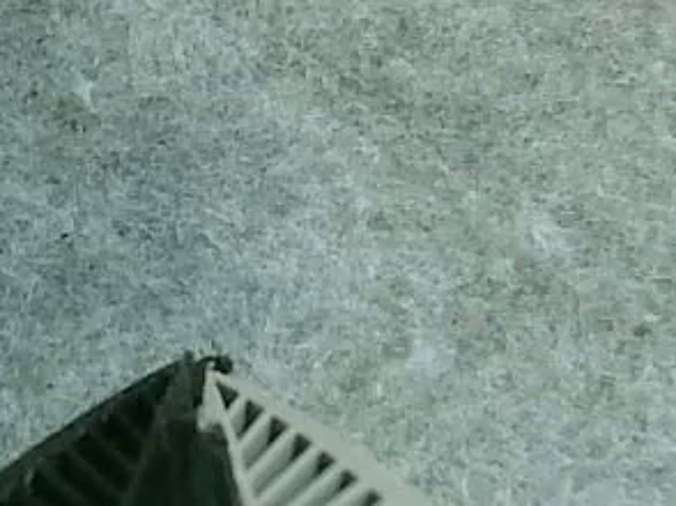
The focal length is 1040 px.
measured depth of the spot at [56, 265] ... 181 mm
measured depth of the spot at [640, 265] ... 193 mm
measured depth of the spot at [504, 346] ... 186 mm
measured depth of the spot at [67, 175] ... 186 mm
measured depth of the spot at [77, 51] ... 192 mm
